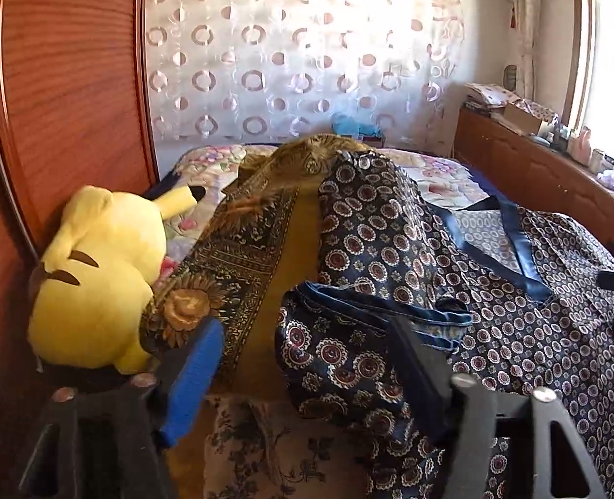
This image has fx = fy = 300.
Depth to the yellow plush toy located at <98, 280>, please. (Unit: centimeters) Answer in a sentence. In this image, the depth of the yellow plush toy located at <98, 280> is roughly 38.8 cm.
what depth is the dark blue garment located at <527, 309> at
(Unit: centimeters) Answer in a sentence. The dark blue garment located at <527, 309> appears at a camera distance of 26.3 cm.
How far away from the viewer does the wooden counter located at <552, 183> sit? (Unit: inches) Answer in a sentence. The estimated depth of the wooden counter located at <552, 183> from the camera is 49.6 in.
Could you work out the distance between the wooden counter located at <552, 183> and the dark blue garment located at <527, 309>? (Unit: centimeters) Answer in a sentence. The Euclidean distance from the wooden counter located at <552, 183> to the dark blue garment located at <527, 309> measures 159.9 cm.
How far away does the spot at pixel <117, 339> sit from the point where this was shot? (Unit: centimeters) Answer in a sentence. Measured from the camera, the spot at pixel <117, 339> is 37.9 cm away.
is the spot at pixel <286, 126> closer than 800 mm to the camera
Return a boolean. false
